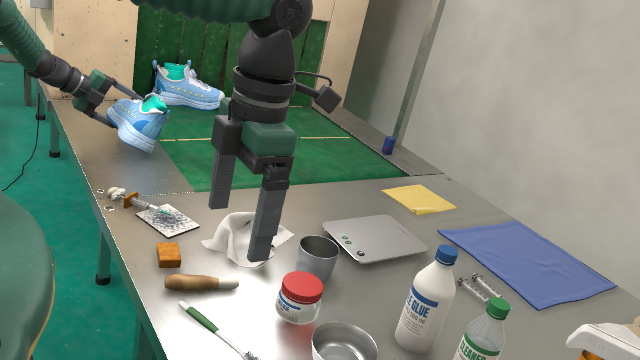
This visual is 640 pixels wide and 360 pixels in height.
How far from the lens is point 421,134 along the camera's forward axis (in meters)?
2.39

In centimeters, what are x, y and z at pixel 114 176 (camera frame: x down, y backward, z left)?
(-0.8, -125.7, 49.2)

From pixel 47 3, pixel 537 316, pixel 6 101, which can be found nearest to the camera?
pixel 537 316

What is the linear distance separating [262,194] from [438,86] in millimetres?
1868

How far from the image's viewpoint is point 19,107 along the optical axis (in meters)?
3.43

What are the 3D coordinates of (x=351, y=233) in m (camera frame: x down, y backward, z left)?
(0.125, -1.228, -0.074)

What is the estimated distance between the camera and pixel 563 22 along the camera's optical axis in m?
1.81

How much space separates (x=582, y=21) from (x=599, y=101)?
0.28 m

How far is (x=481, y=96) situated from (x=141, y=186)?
1418 millimetres

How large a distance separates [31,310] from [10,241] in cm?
15.6

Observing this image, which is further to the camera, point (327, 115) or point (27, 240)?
point (327, 115)

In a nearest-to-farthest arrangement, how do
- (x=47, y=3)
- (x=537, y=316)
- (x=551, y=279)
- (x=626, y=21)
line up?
(x=537, y=316) → (x=551, y=279) → (x=47, y=3) → (x=626, y=21)

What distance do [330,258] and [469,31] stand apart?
57.50 inches

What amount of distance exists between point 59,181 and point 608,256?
2.52m

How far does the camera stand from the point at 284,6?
0.51 meters

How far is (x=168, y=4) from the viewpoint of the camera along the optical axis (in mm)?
478

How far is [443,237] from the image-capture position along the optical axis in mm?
1353

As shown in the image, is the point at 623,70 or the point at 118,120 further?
the point at 623,70

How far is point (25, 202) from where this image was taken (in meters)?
2.48

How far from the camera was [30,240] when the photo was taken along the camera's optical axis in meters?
0.79

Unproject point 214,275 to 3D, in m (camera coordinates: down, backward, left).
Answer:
(0.182, -1.001, 0.201)

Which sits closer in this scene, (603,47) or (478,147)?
(603,47)

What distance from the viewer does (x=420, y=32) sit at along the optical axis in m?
2.35
